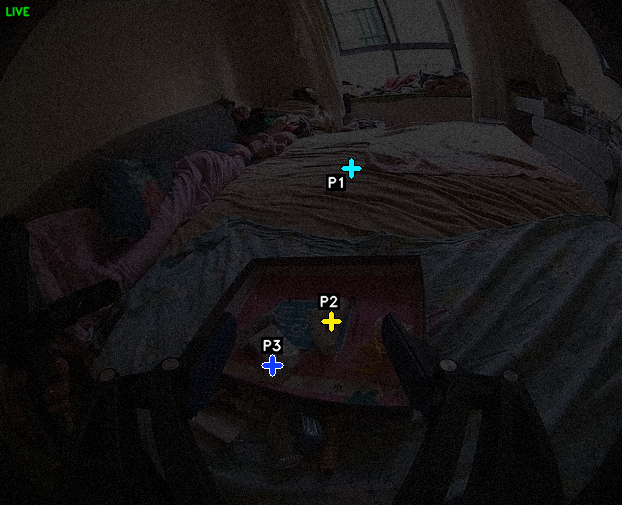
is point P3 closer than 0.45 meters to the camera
Yes
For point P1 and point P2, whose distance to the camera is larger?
Point P1
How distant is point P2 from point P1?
0.692 meters
